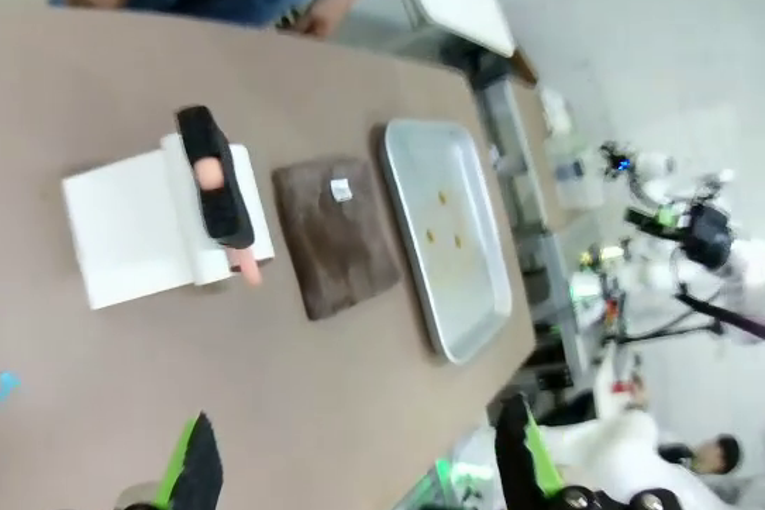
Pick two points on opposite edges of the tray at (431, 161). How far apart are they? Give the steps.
Actual size ≈ 35.7 cm
Edges: (419, 122), (482, 346)
Apparent size = √((482 − 419)² + (346 − 122)²) = 233 px
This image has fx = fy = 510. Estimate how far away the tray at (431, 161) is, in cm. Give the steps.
Distance from the camera = focal length × actual size / apparent size = 510 × 35.7 / 233 = 78.1 cm
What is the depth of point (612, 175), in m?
1.744
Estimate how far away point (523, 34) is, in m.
3.144
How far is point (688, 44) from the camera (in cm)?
237.8
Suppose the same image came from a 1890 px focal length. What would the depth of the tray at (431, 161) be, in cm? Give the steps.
Distance from the camera = focal length × actual size / apparent size = 1890 × 35.7 / 233 = 289.6 cm
